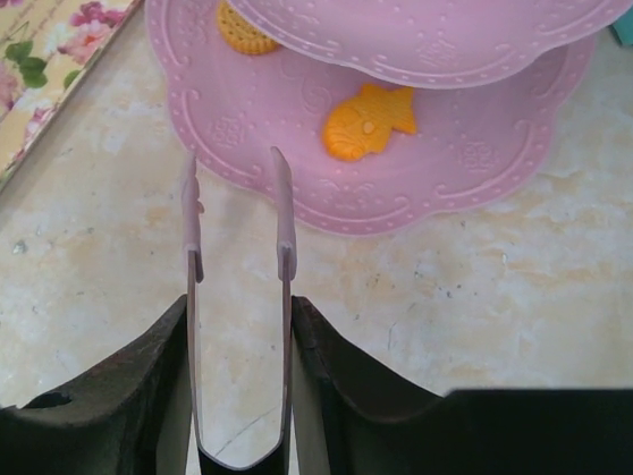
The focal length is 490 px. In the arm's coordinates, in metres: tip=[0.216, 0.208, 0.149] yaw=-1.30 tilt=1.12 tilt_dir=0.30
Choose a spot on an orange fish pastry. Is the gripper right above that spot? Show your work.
Orange fish pastry: at (366, 120)
Spot straight below the gripper: (261, 331)
Offset right in the picture ≈ 0.062 m
Offset up in the picture ≈ 0.118 m
Picture right, in the arm's axes = (cos(yaw), sin(yaw)) = (cos(-1.30), sin(-1.30)) = (0.267, -0.964)
Picture up, in the arm's axes = (-sin(yaw), cos(yaw)) = (0.964, 0.267)
Move = offset right × picture right + offset up × picture up = 0.062 × (0.267, -0.964) + 0.118 × (0.964, 0.267) = (0.130, -0.028) m
Goal = tip + move = (0.216, 0.208) + (0.130, -0.028) = (0.346, 0.180) m
Distance to move = √(0.130² + (-0.028)²) = 0.133 m
Lined up (within 0.02 m)? 0.133 ≥ 0.02, so no
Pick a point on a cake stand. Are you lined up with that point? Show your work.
Cake stand: at (481, 177)
Spot straight below the gripper: (261, 331)
Offset right in the picture ≈ 0.125 m
Offset up in the picture ≈ 0.085 m
Picture right, in the arm's axes = (cos(yaw), sin(yaw)) = (cos(-1.30), sin(-1.30)) = (0.267, -0.964)
Picture up, in the arm's axes = (-sin(yaw), cos(yaw)) = (0.964, 0.267)
Move = offset right × picture right + offset up × picture up = 0.125 × (0.267, -0.964) + 0.085 × (0.964, 0.267) = (0.115, -0.098) m
Goal = tip + move = (0.216, 0.208) + (0.115, -0.098) = (0.331, 0.110) m
Distance to move = √(0.115² + (-0.098)²) = 0.151 m
Lined up (within 0.02 m)? 0.151 ≥ 0.02, so no
